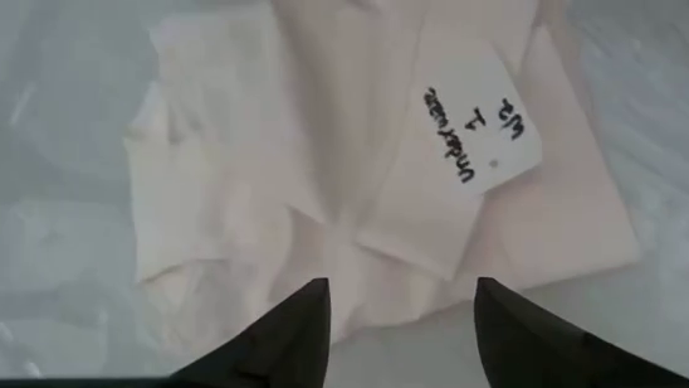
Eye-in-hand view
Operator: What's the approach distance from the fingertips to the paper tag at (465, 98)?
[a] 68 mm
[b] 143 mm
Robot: a
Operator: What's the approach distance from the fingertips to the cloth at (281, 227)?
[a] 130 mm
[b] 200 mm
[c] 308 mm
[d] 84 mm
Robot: d
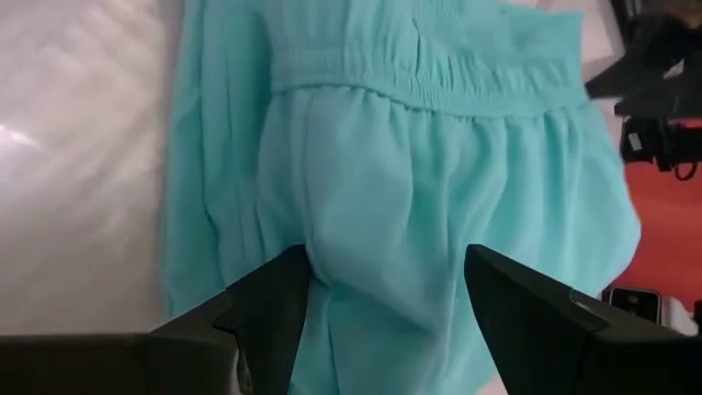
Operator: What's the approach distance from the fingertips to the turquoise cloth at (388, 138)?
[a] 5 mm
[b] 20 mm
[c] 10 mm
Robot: b
